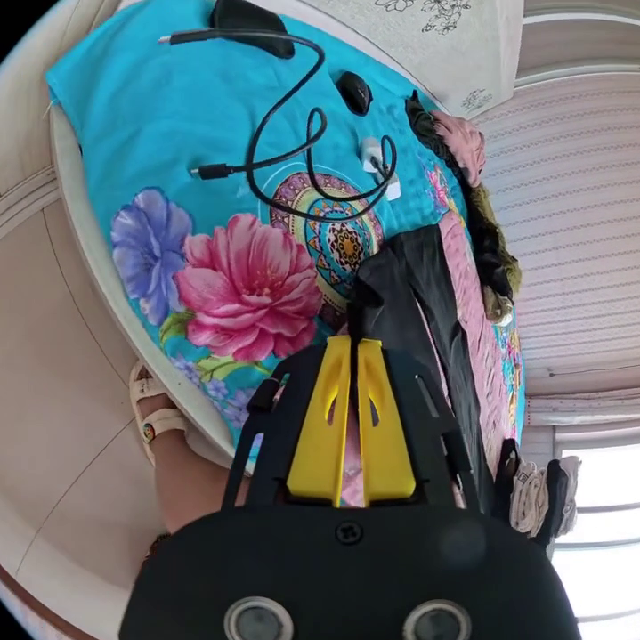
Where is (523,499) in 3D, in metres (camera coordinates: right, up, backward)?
(0.957, -0.877, -0.747)

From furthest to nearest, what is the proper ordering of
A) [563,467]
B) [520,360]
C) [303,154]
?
[520,360], [563,467], [303,154]

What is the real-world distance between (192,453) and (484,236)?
4.309ft

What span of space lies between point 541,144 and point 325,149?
2.168m

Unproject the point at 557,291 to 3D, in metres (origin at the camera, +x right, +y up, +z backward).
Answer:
(2.183, 0.313, -1.651)

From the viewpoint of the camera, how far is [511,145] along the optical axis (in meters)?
1.338

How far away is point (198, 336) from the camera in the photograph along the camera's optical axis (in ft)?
0.770

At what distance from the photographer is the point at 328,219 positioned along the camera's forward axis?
27.6cm

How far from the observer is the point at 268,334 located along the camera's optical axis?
0.251 meters

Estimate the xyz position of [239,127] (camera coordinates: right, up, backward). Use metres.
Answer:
(-0.100, 0.219, -0.238)

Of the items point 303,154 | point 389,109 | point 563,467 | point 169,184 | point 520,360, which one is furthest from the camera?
point 520,360

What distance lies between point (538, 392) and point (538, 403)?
27.4cm

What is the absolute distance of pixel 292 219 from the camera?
274 millimetres

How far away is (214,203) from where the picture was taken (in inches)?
8.82

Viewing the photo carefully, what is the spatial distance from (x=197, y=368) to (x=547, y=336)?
298.4cm

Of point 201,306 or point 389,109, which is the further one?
point 389,109

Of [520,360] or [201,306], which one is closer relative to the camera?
[201,306]

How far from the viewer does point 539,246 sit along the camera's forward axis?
159.3cm

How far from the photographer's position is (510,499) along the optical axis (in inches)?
31.20

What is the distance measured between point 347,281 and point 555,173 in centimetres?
227.3

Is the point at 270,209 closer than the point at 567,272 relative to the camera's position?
Yes

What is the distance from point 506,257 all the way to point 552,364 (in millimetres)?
2173

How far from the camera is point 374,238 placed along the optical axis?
38.7 cm
